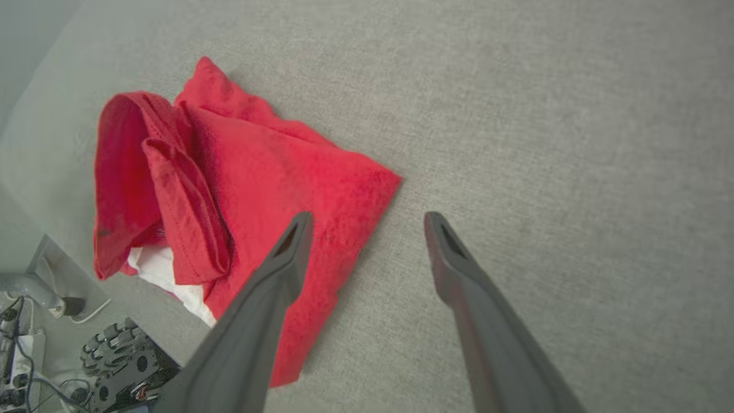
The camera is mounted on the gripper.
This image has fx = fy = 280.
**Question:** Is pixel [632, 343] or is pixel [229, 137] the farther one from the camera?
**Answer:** pixel [229, 137]

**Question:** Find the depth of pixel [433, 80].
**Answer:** about 194 millimetres

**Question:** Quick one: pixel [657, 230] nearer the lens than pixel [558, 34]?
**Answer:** yep

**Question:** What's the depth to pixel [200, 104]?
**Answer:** about 213 millimetres

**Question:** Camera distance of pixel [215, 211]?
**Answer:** about 178 millimetres

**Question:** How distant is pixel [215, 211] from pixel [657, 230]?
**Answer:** about 252 millimetres

